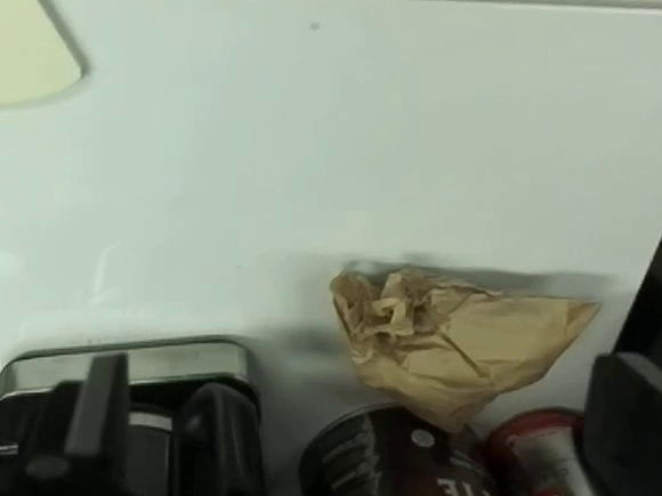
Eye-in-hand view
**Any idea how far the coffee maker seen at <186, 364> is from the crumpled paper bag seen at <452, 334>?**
About 182 millimeters.

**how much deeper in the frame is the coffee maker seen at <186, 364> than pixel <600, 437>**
About 419 millimeters.

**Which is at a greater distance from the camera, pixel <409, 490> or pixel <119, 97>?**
Pixel <409, 490>.

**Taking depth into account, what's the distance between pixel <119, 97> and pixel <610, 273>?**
About 357 millimeters.

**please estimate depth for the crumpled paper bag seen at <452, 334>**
About 559 millimeters.

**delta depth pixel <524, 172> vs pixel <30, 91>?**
About 79 millimeters.

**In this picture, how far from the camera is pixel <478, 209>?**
About 577 millimeters.

